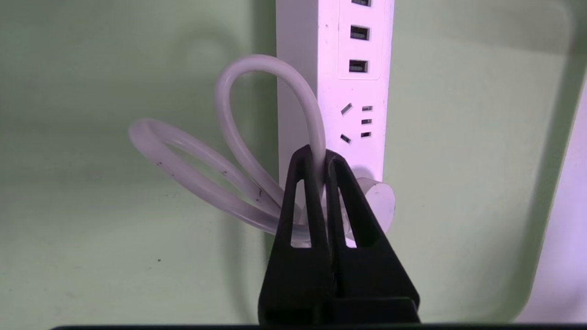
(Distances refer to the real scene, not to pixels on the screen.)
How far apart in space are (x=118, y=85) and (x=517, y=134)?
272 mm

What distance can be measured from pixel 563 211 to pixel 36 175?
389mm

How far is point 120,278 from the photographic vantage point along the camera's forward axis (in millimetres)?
167

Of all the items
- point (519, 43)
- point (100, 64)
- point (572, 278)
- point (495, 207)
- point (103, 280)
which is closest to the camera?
point (100, 64)

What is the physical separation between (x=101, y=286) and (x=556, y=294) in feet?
1.27

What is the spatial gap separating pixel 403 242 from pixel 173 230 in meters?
0.16

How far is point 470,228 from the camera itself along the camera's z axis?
0.23 m

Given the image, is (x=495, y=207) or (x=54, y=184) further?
(x=495, y=207)

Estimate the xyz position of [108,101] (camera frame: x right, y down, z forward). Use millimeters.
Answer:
(-92, -33, 146)

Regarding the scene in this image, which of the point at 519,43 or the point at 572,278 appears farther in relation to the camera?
the point at 572,278

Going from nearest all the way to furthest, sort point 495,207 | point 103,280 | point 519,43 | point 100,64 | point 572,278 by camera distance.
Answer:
point 100,64, point 103,280, point 519,43, point 495,207, point 572,278

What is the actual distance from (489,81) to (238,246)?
0.678ft

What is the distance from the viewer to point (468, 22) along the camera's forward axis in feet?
0.63

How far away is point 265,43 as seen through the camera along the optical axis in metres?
0.16

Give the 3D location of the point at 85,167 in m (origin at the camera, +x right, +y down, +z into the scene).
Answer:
(-0.106, 0.000, 0.150)

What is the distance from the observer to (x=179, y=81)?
153mm

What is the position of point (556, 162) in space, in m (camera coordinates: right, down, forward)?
(0.218, -0.004, 0.243)

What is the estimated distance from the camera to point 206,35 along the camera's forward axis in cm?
15.2

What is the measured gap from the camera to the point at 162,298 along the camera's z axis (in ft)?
0.58

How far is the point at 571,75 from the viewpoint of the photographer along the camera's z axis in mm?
226

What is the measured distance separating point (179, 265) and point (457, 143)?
0.670ft

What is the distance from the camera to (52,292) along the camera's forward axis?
15.8cm

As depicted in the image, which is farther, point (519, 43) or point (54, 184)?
point (519, 43)
